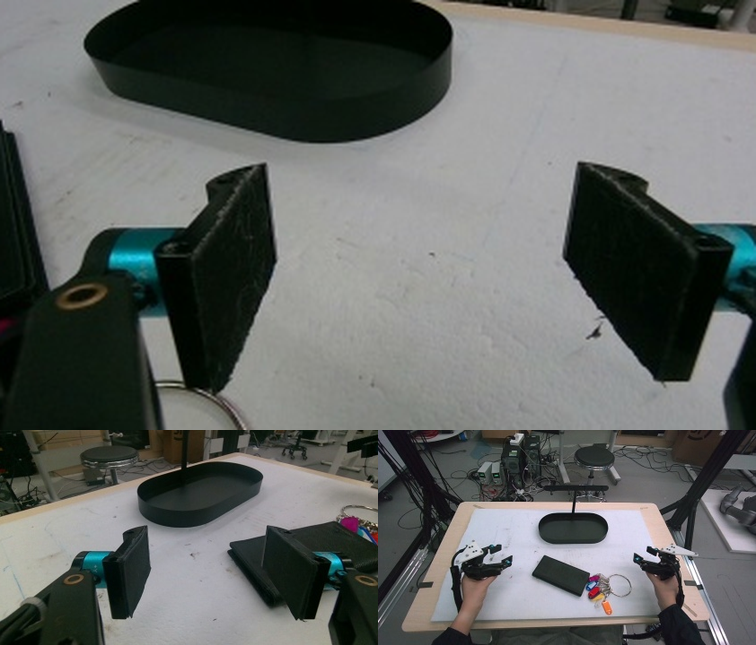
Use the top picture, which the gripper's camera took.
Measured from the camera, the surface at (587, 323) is 7.0 inches away.
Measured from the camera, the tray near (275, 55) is 14.5 inches away.
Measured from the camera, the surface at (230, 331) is 3.3 inches away.
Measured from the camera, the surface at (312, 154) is 10.7 inches away.
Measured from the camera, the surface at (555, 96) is 11.5 inches away.
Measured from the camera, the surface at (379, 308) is 7.5 inches away.
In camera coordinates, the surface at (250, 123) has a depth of 11.4 inches.
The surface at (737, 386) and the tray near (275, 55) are 14.3 inches apart.
